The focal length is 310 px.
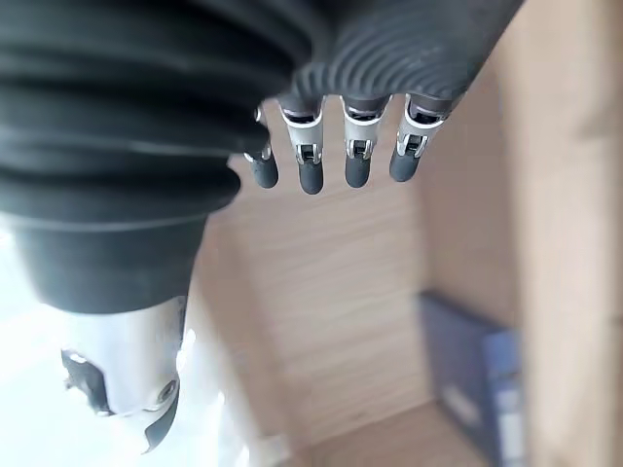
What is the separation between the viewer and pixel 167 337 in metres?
0.090

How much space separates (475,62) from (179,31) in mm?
68

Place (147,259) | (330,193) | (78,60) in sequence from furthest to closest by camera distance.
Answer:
(330,193)
(147,259)
(78,60)

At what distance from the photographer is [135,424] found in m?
0.112

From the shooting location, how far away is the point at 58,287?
0.061m

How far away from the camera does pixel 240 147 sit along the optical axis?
0.214 ft

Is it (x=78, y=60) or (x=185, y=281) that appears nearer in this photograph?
(x=78, y=60)

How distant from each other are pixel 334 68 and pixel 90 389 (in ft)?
0.360

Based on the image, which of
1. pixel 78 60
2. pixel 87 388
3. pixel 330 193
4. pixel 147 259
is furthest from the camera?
pixel 330 193

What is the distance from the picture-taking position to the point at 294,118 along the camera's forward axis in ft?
0.400

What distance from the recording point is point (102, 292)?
6.4cm

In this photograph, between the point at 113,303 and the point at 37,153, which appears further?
the point at 113,303

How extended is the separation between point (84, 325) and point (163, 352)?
2.8cm

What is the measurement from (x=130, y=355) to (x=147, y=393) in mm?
22

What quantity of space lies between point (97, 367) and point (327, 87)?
0.096 meters

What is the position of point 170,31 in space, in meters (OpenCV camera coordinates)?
(-0.017, -0.030, 0.042)

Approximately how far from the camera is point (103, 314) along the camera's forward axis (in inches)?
2.73

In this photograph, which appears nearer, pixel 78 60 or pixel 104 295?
pixel 78 60

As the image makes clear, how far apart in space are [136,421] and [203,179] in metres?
0.098

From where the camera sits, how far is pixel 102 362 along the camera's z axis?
0.084 metres

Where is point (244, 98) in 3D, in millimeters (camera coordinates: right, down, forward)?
(-10, -29, 59)

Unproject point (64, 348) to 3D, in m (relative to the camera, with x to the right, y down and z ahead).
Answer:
(-0.057, 0.025, 0.076)

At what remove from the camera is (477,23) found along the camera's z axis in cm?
6.1
